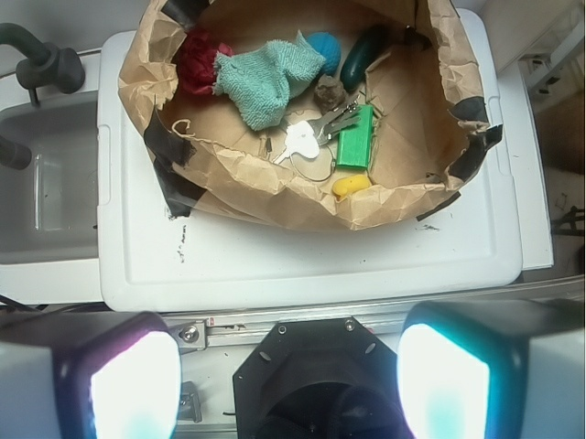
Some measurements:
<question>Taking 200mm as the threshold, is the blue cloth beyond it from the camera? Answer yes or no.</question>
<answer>Yes</answer>
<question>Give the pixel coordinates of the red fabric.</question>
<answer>column 197, row 61</answer>
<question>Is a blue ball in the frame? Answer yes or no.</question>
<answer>Yes</answer>
